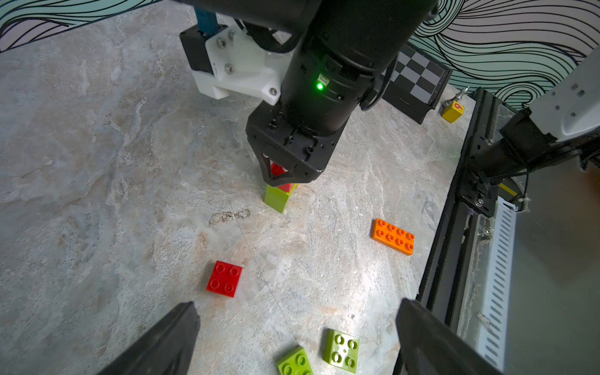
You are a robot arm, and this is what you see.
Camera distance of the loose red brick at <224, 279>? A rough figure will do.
approx. 10 inches
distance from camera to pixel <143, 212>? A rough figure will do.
approx. 11 inches
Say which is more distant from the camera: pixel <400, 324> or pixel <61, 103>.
pixel <61, 103>
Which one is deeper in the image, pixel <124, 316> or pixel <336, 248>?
pixel <336, 248>
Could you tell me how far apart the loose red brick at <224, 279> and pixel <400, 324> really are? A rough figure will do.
approx. 8 inches
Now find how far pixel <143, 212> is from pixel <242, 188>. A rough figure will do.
approx. 5 inches
